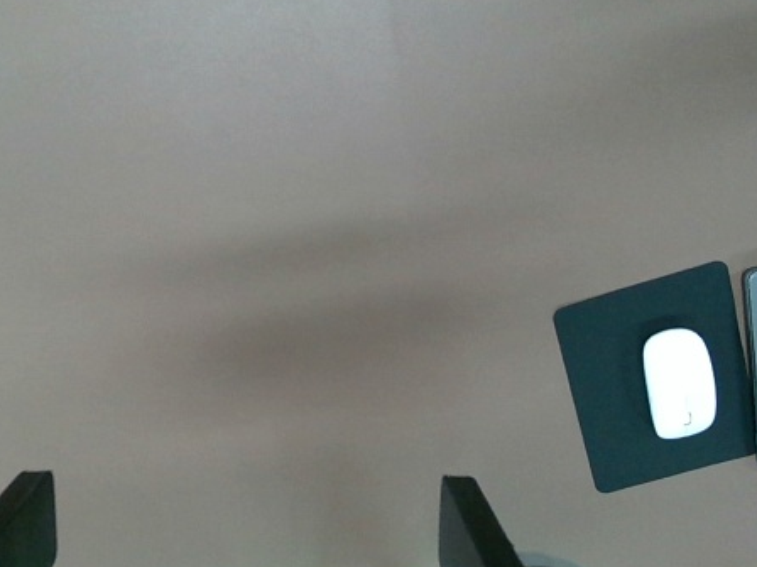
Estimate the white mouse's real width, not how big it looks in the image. Around 5.9 centimetres
